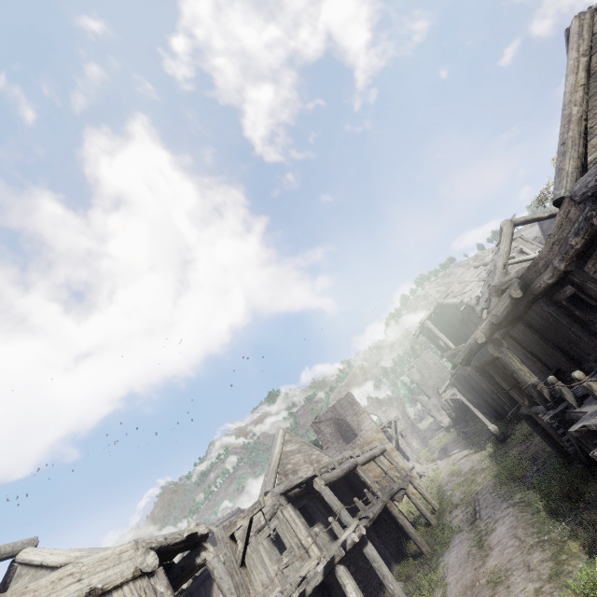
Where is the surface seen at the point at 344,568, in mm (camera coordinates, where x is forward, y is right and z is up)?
(9570, 1480, -8658)

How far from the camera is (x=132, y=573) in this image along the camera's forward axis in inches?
284

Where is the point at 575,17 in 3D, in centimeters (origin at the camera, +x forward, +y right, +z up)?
(728, 675, 686)

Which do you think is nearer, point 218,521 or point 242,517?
point 242,517

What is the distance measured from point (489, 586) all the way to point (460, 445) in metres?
28.6

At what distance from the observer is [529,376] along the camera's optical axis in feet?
28.8

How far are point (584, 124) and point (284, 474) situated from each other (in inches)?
692

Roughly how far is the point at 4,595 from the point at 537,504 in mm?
13432

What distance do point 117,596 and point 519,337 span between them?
1560 centimetres

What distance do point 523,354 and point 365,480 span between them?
10237 mm

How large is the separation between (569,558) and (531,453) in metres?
11.3

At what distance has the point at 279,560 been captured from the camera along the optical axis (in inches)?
499

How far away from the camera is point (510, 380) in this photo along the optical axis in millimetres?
10797

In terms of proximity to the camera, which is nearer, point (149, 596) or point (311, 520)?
point (149, 596)

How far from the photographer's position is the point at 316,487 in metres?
13.1

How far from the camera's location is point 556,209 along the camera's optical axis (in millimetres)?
14406

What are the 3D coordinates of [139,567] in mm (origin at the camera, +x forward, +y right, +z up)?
(7367, -3925, -6642)

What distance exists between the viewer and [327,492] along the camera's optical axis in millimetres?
12680

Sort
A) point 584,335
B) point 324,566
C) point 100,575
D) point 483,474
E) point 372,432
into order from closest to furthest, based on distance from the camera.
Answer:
point 100,575, point 584,335, point 324,566, point 483,474, point 372,432

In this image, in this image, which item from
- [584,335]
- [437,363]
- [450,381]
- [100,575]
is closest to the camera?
[100,575]

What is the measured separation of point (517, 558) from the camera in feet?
26.0

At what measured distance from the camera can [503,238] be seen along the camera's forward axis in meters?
15.0
